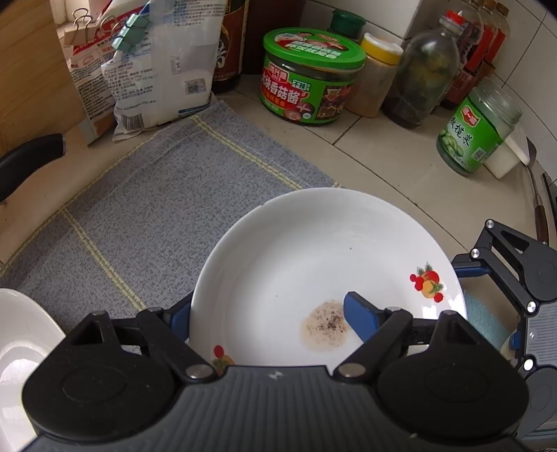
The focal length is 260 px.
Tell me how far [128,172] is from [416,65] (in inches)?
12.65

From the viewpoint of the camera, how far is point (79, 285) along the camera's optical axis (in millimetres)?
145

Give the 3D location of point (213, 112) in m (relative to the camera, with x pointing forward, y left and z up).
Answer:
(0.225, 0.060, 0.115)

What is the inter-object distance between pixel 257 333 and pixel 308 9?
1.263 ft

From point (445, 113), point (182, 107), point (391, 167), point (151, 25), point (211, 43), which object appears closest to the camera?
point (151, 25)

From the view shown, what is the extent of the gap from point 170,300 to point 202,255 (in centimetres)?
3.8

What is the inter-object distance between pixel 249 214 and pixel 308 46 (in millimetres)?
181

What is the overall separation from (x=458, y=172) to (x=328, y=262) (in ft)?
0.824

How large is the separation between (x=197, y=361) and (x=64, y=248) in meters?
0.170

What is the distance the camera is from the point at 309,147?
240 mm

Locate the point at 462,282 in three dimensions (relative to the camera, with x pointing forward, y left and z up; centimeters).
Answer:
(19.9, -17.7, -4.7)

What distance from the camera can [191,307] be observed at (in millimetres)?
122

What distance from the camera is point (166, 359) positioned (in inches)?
2.50

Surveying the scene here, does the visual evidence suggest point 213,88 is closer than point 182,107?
No

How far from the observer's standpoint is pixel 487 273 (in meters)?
0.141

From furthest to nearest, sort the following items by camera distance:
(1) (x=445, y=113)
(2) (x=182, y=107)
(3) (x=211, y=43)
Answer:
(1) (x=445, y=113)
(2) (x=182, y=107)
(3) (x=211, y=43)

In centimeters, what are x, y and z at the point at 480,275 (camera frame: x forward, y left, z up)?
(14.7, -14.9, -3.2)

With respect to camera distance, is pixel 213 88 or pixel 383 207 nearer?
pixel 383 207

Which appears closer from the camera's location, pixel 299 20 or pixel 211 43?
pixel 211 43

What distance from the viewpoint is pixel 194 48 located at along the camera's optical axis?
17.7 cm

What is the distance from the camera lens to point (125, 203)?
0.590 ft

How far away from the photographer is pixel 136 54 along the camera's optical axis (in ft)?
0.508

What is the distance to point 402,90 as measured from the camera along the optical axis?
258mm
